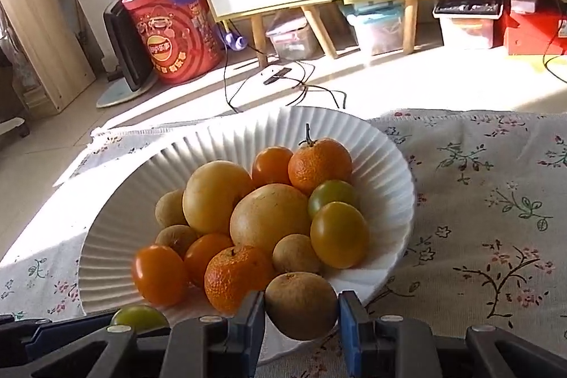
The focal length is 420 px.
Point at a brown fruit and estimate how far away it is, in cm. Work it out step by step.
Location: (292, 254)
Edge pixels: (273, 253), (315, 254)
Size in pixels = sqrt((315 - 273)^2 + (254 - 253)^2) = 42 px
Physical size ≈ 2.1 cm
Depth = focal length * physical size / size in pixels = 420 * 2.1 / 42 = 21.0 cm
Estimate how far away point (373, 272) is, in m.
0.19
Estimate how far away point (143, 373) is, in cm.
9.0
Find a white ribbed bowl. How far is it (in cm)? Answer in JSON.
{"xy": [126, 226], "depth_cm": 26.7}
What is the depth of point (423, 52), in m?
1.07
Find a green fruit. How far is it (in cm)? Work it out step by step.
Location: (333, 190)
Edge pixels: (309, 202), (356, 191)
Size in pixels = sqrt((356 - 309)^2 + (202 - 191)^2) = 48 px
Physical size ≈ 2.5 cm
Depth = focal length * physical size / size in pixels = 420 * 2.5 / 48 = 21.9 cm
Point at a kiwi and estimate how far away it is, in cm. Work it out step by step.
Location: (302, 303)
Edge pixels: (301, 272), (301, 340)
Size in pixels = 340 - 272 = 68 px
Physical size ≈ 2.3 cm
Depth = focal length * physical size / size in pixels = 420 * 2.3 / 68 = 14.2 cm
